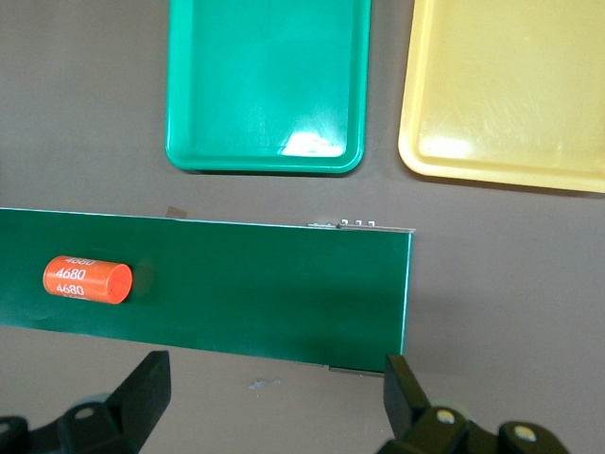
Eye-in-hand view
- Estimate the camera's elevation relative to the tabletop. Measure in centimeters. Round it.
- It's 46 cm up.
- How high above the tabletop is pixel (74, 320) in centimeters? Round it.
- It's 7 cm up.
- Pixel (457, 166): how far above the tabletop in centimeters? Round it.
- It's 2 cm up.
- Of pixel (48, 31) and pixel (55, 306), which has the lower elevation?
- Pixel (48, 31) is lower.
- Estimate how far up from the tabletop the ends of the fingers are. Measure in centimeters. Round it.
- I'd estimate 30 cm.
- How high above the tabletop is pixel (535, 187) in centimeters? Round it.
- Its height is 0 cm.
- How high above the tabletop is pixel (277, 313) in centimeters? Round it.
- Its height is 7 cm.
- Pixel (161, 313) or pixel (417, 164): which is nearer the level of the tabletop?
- Pixel (417, 164) is lower.
